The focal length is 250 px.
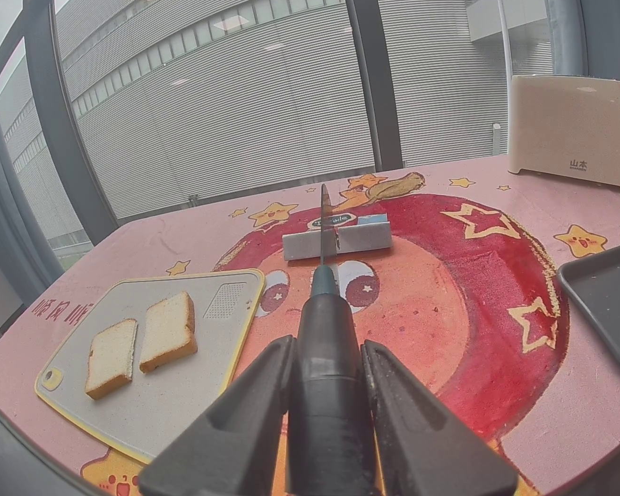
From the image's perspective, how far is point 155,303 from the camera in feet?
0.850

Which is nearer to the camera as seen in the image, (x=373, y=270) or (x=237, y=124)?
(x=373, y=270)

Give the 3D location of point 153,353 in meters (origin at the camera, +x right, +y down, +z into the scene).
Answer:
(-0.128, 0.088, 0.178)

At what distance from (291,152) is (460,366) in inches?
34.25

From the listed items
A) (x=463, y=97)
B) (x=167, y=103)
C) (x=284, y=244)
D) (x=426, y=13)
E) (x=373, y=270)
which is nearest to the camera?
(x=373, y=270)

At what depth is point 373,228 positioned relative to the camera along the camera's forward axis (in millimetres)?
241

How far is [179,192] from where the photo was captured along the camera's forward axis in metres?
1.029

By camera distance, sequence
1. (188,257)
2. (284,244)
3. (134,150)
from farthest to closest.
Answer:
(134,150)
(188,257)
(284,244)

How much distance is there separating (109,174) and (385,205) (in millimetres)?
1365

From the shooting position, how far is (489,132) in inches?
27.04

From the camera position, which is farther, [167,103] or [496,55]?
[167,103]

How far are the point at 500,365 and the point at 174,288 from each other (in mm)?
319

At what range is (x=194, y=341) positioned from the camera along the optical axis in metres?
0.190

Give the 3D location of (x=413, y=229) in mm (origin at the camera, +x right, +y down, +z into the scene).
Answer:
(118, -19, 264)

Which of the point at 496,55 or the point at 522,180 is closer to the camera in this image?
the point at 522,180

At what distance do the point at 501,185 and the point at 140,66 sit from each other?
1.236 metres

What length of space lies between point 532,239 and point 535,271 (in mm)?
52

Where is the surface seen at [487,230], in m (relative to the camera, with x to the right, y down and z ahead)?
(0.189, -0.014, 0.223)

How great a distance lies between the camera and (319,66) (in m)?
0.678

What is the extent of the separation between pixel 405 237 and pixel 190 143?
96.0cm

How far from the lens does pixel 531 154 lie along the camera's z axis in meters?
0.270

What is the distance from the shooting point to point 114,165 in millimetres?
993

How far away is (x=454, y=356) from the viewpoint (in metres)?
0.137
